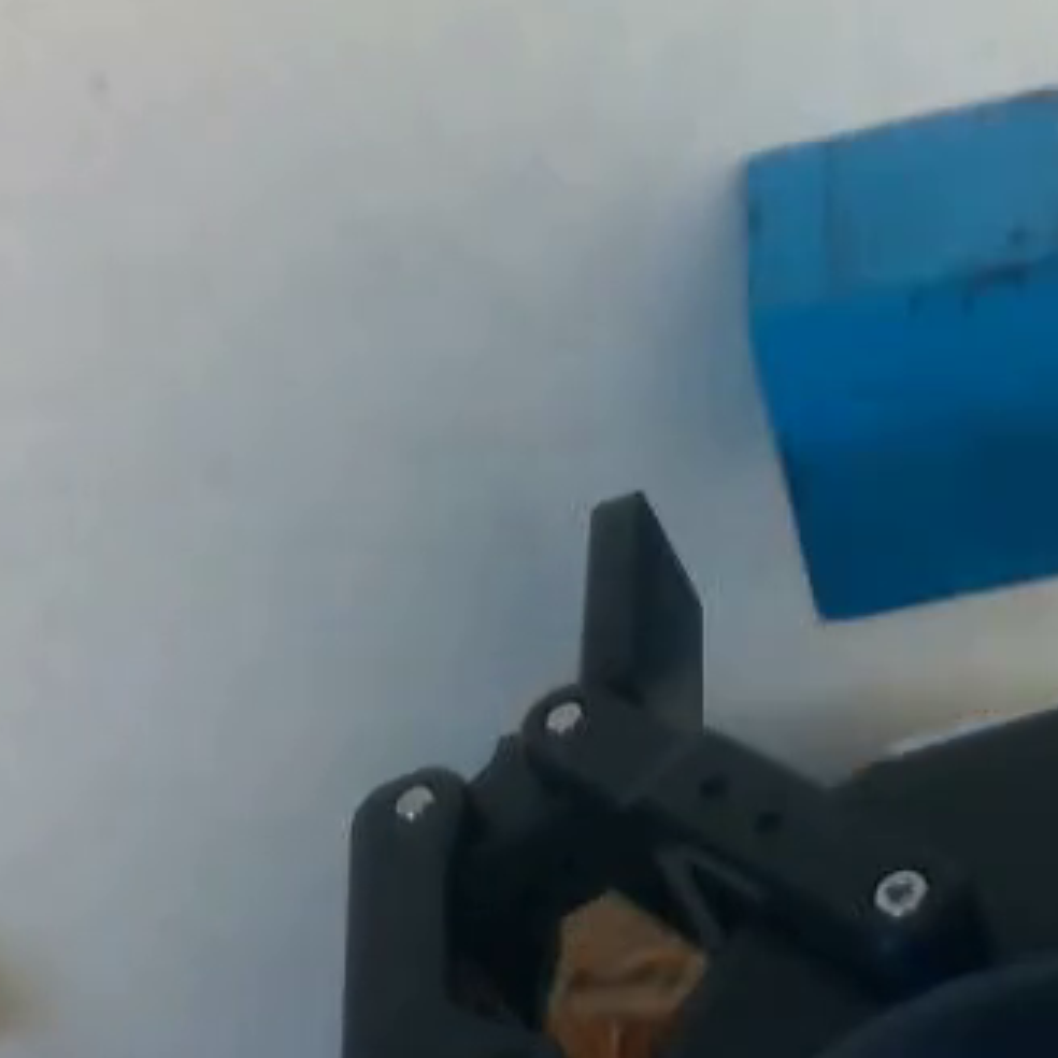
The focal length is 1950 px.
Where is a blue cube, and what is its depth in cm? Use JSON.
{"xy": [937, 256], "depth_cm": 24.6}
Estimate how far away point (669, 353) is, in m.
0.30
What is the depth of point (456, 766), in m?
0.35
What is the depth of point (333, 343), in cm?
30.3
